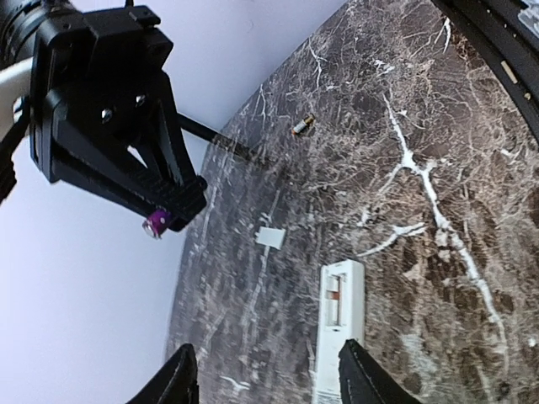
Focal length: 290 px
end effector to the purple battery at (156, 225) axial: 4.8 centimetres
the purple battery at (156, 225) lateral side: Left
